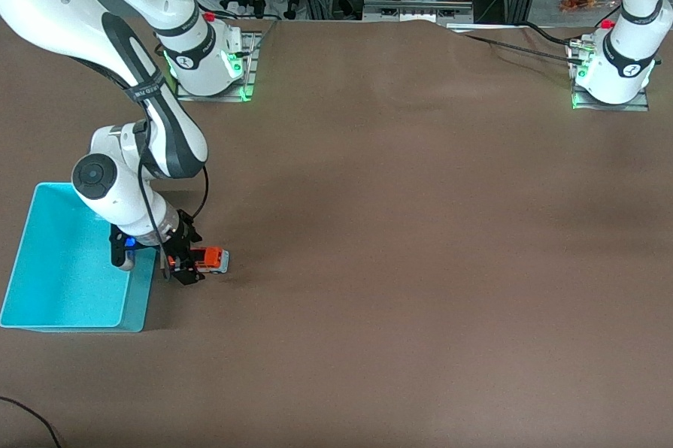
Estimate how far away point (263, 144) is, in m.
1.209
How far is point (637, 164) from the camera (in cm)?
119.1
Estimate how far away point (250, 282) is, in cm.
109.6
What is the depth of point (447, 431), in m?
0.994
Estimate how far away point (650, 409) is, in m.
1.011
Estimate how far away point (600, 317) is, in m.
1.068
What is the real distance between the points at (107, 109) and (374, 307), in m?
0.863
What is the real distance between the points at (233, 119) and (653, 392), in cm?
116.1
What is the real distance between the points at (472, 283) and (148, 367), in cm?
71.8
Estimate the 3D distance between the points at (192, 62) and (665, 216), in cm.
117.2
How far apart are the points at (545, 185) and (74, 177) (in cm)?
94.2
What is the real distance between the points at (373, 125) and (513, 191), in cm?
38.1
